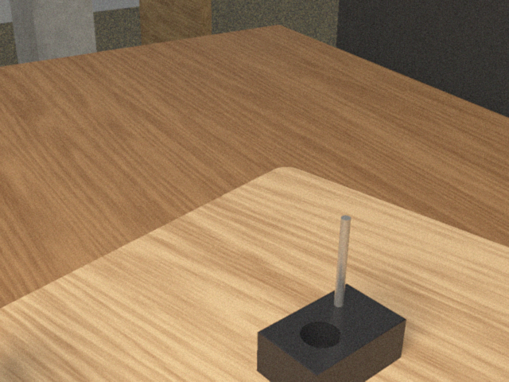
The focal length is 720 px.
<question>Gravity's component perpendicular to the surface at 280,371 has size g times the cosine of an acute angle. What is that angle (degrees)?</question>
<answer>90</answer>
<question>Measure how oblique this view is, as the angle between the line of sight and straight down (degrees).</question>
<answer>62</answer>
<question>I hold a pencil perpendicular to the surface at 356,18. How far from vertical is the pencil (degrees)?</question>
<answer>90</answer>
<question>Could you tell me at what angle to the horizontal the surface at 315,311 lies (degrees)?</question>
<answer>0</answer>
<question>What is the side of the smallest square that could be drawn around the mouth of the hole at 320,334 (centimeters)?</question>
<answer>2.2</answer>
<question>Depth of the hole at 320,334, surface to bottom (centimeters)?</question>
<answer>1.5</answer>
